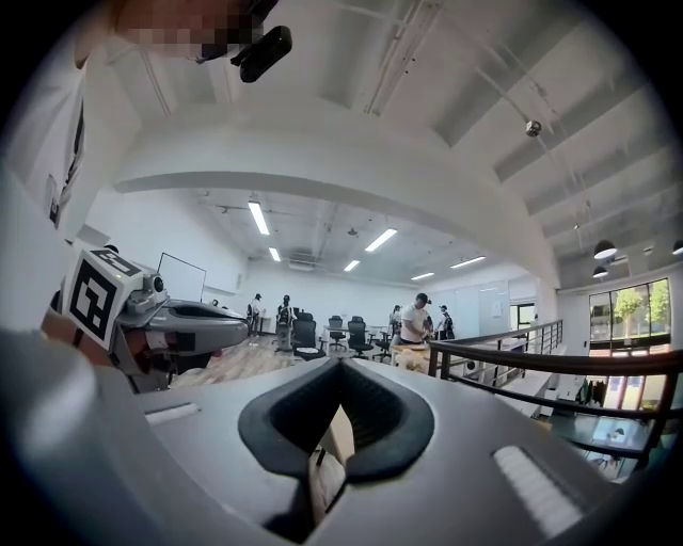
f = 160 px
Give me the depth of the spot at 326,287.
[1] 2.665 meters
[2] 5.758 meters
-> [2]
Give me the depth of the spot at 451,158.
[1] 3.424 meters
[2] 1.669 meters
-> [2]
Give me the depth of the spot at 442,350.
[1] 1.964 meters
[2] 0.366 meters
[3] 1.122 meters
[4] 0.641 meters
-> [3]
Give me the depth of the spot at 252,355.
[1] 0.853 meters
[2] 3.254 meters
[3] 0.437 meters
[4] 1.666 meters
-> [2]
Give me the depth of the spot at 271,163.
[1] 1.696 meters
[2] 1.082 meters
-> [2]
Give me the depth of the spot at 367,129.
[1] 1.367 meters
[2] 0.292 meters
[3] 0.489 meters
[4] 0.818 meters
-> [1]
